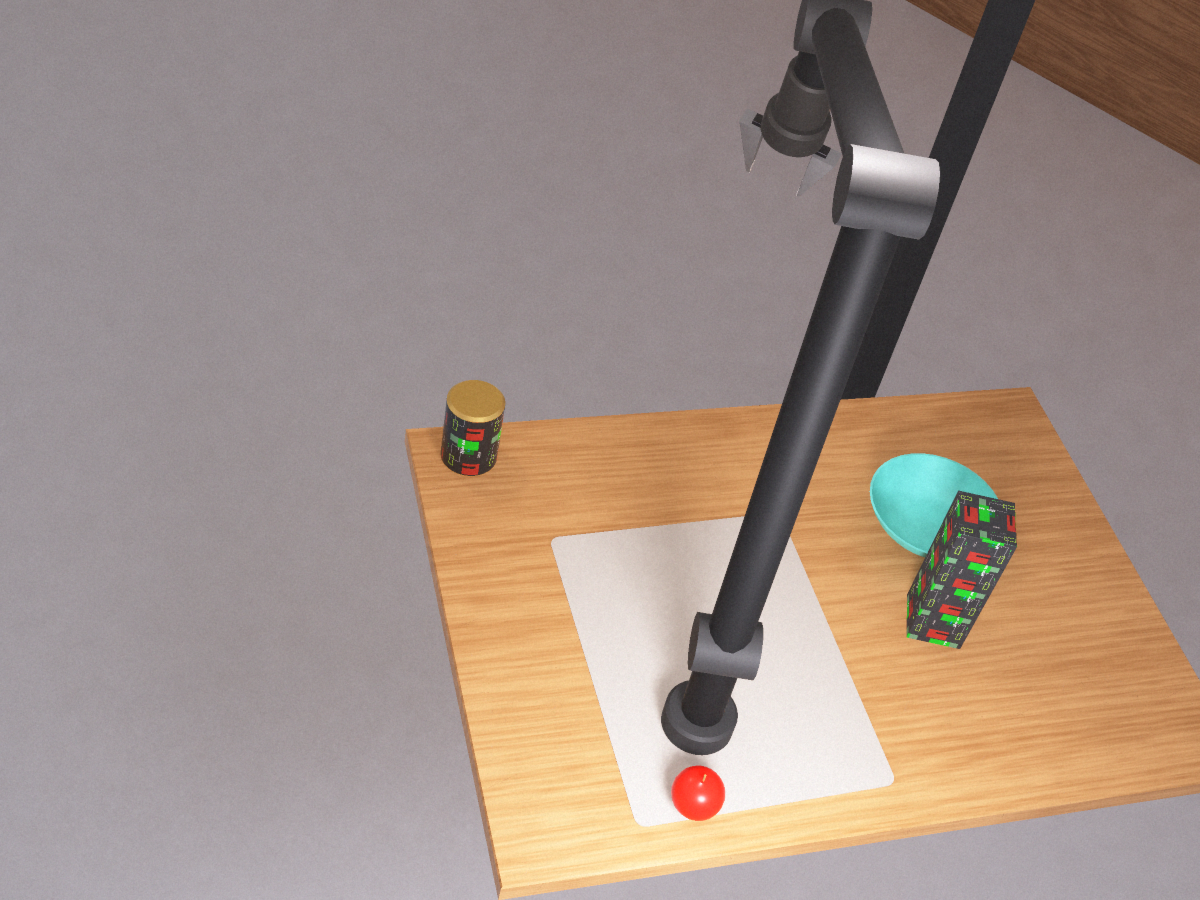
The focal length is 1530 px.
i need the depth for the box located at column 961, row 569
1.80 m
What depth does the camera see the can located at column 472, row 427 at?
1.91 m
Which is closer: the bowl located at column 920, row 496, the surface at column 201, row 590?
the bowl located at column 920, row 496
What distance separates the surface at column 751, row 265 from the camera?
3.84 m
